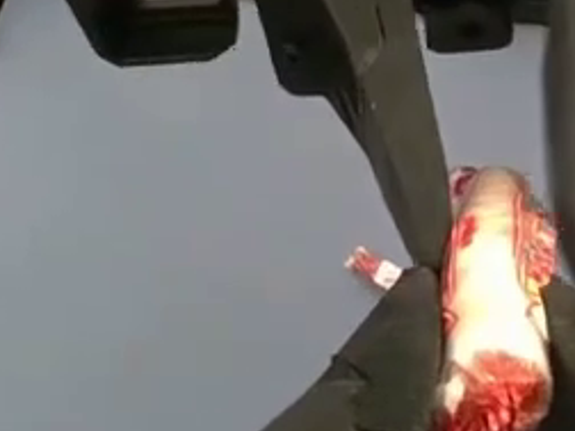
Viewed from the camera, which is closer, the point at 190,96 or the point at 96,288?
the point at 96,288

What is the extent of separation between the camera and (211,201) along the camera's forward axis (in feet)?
1.303

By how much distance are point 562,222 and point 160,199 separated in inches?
12.11

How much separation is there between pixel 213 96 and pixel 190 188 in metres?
0.075

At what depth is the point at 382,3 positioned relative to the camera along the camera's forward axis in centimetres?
12.9

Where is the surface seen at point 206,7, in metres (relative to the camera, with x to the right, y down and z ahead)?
(-0.019, -0.050, 0.183)

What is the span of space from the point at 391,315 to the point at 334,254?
28.8cm

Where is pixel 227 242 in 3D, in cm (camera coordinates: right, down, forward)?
(-2.8, 1.3, 37.9)

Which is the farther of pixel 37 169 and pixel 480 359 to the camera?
pixel 37 169

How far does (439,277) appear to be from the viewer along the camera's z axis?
0.345ft

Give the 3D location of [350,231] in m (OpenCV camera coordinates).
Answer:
(0.034, 0.008, 0.385)

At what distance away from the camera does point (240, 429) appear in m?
0.316

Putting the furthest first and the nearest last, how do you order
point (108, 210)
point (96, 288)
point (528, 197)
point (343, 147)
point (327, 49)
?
point (343, 147)
point (108, 210)
point (96, 288)
point (327, 49)
point (528, 197)

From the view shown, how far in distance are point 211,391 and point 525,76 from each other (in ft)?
0.959

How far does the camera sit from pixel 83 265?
37.1cm

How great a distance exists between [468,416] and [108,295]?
299 mm

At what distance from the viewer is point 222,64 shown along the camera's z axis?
0.471m

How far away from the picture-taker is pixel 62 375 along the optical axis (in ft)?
1.094

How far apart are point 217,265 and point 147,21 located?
0.652 feet

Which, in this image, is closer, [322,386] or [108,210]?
[322,386]

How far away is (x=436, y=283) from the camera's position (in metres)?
0.100

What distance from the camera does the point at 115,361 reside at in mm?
337

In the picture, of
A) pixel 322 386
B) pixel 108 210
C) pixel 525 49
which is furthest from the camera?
pixel 525 49
